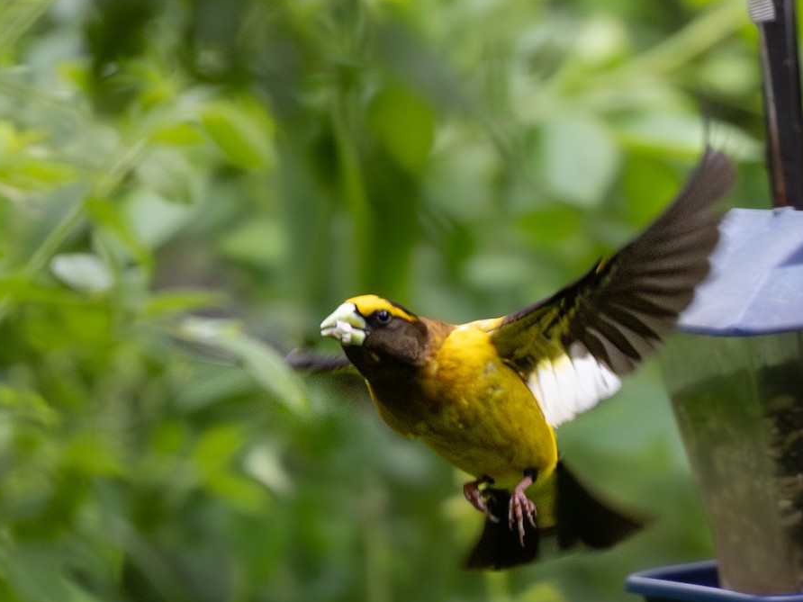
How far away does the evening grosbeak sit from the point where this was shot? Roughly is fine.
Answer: Around 979 mm.
